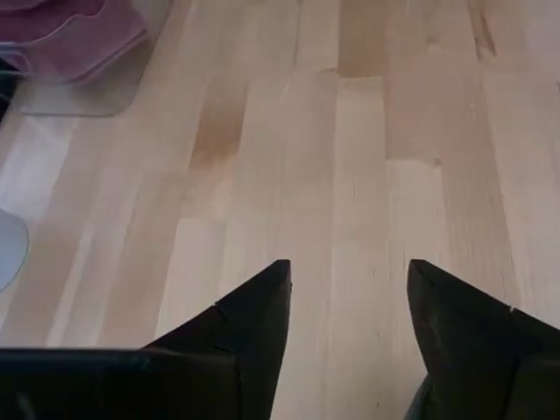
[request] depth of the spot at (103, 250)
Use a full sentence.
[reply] The distance between the lens and the spot at (103, 250) is 35.9cm.
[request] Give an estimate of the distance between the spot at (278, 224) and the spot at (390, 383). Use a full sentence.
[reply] From the spot at (278, 224) to the spot at (390, 383) it is 15.4cm.
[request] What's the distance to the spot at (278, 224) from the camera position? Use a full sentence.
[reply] The distance between the lens and the spot at (278, 224) is 33.2cm.
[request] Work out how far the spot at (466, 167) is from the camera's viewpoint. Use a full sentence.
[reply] The distance from the camera to the spot at (466, 167) is 31.7cm.
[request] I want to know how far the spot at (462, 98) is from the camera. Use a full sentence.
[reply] The spot at (462, 98) sits 34.8cm from the camera.
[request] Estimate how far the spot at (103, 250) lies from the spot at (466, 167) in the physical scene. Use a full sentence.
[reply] The distance from the spot at (466, 167) to the spot at (103, 250) is 33.4cm.
